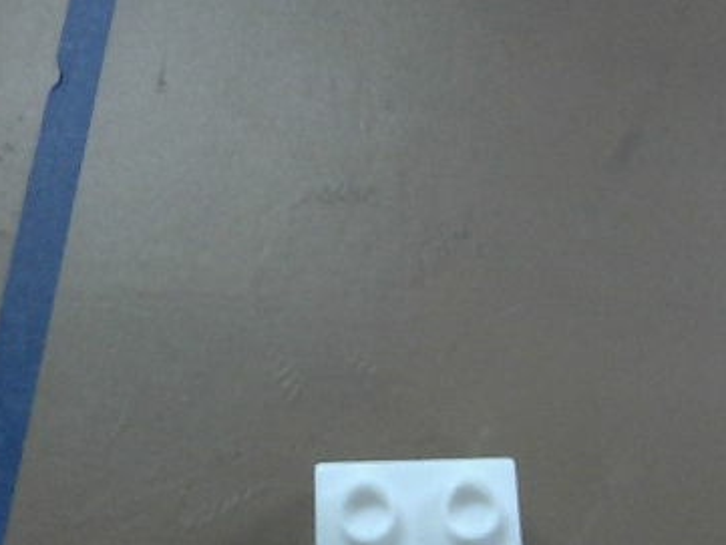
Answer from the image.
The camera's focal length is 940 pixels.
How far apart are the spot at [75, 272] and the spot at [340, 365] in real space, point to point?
5.5 cm
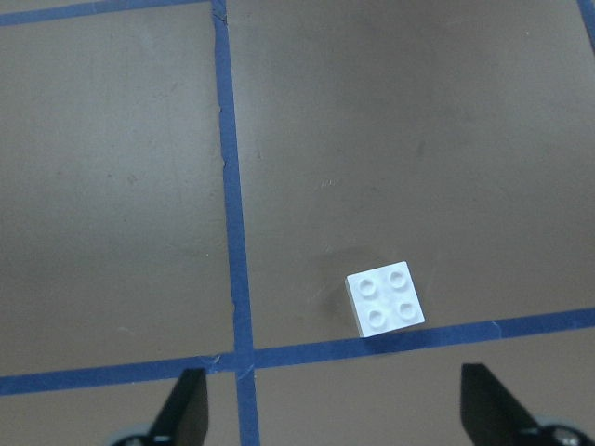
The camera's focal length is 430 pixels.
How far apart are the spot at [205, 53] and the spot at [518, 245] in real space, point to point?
22.3 cm
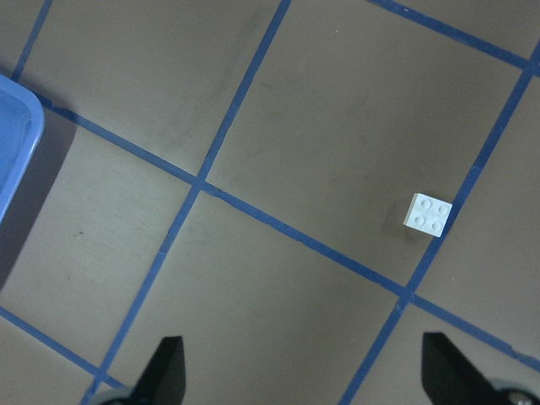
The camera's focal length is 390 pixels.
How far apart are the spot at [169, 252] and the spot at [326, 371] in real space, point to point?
20.3 cm
